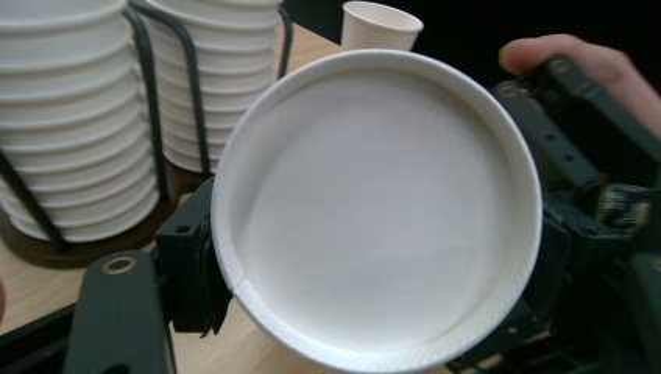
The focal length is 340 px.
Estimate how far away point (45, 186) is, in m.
0.169
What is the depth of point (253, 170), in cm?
7.8
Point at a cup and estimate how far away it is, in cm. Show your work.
Position in the image: (379, 27)
Endpoints: (343, 25), (423, 27)
Span in pixels = √((423 - 343)² + (27 - 25)²) = 80 px
Physical span ≈ 8.4 cm
Depth = focal length · physical span / span in pixels = 340 · 8.4 / 80 = 35.7 cm
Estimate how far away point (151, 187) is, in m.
0.224
